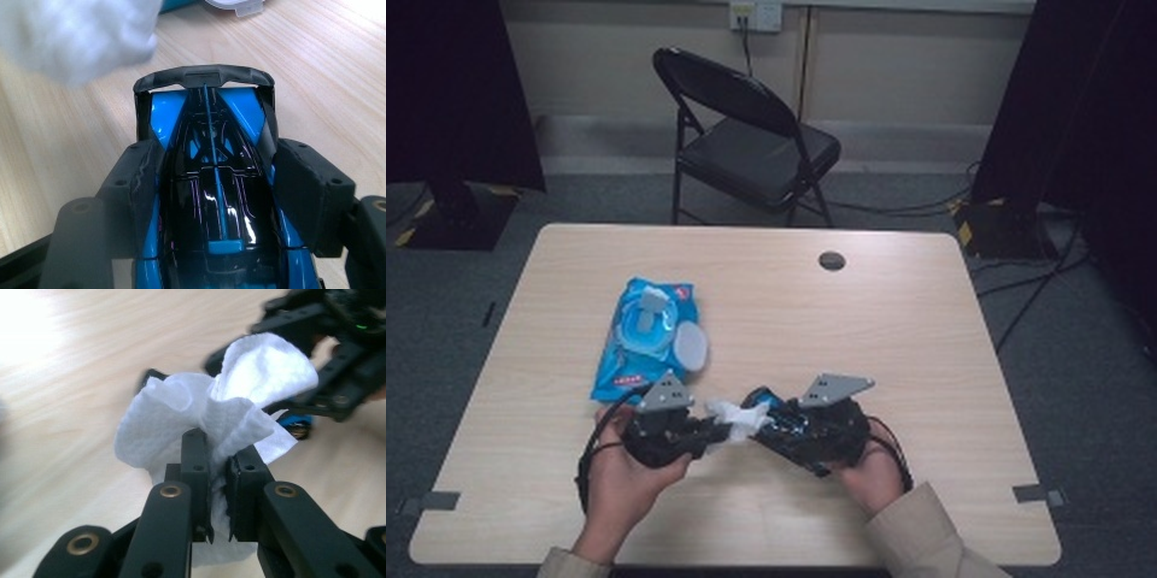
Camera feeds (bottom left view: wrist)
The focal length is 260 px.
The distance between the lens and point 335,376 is 15.5 centimeters.
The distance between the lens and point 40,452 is 17.2 centimeters.
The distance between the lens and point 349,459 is 22.7 centimeters.
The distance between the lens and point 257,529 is 7.3 centimeters.
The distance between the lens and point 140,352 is 25.1 centimeters.
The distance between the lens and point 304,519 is 5.3 centimeters.
